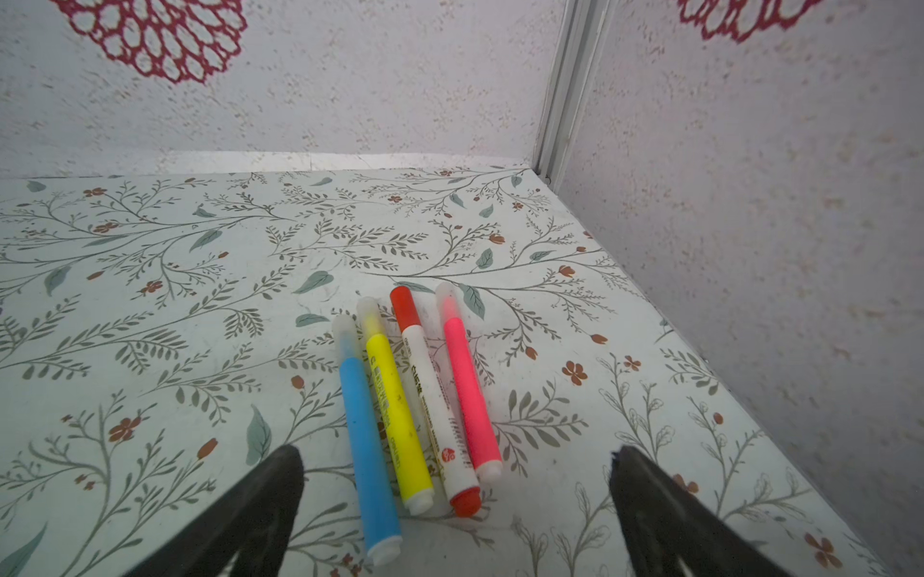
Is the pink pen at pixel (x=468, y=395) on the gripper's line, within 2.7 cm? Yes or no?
no

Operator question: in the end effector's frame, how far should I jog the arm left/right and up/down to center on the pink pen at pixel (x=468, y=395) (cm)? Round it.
right: 1 cm, down: 5 cm

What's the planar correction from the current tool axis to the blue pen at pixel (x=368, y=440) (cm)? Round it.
left: 4 cm, down: 6 cm

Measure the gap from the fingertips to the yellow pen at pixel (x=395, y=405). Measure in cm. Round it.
about 9 cm

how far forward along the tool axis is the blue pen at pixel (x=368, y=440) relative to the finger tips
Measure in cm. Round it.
about 5 cm

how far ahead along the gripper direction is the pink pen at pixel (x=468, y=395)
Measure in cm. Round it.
about 8 cm

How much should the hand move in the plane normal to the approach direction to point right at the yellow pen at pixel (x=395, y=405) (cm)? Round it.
left: 3 cm, down: 5 cm

